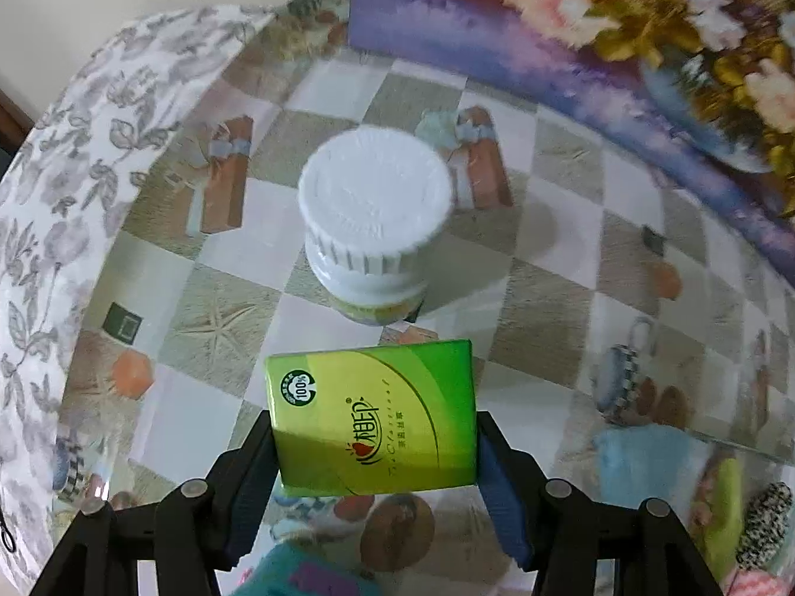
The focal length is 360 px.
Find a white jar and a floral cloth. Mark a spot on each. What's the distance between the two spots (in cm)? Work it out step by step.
White jar: pixel (375, 192), depth ≈ 10.7 cm
Floral cloth: pixel (115, 136), depth ≈ 23.6 cm
Difference across the image ≈ 26.9 cm
Depth difference = 23.6 - 10.7 = 12.9 cm
Distance = sqrt(difference across the image^2 + depth difference^2) = sqrt(26.9^2 + 12.9^2) = 29.8 cm
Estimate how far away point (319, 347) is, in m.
0.201
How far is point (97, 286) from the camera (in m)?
0.179
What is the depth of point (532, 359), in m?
0.199
